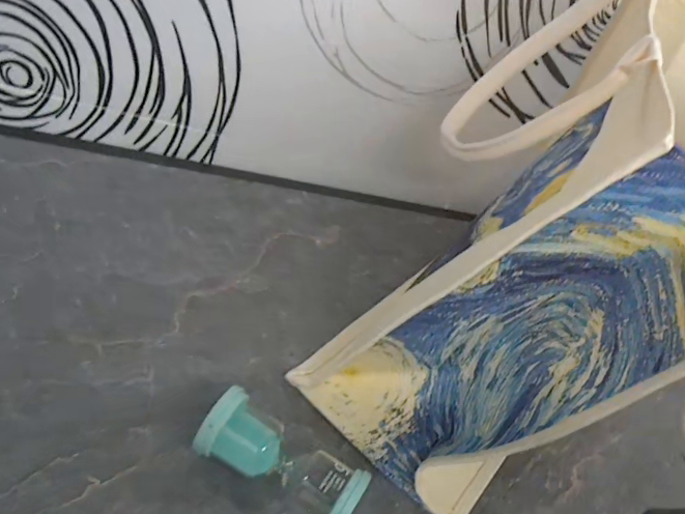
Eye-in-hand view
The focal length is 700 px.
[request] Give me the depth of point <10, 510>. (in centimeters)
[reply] 39.2
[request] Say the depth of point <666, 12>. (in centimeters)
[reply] 56.3
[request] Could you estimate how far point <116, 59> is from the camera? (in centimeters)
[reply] 61.2
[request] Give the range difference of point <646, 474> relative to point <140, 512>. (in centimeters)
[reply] 16.4
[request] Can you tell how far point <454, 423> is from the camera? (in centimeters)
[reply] 48.8
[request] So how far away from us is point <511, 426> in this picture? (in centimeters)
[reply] 43.1
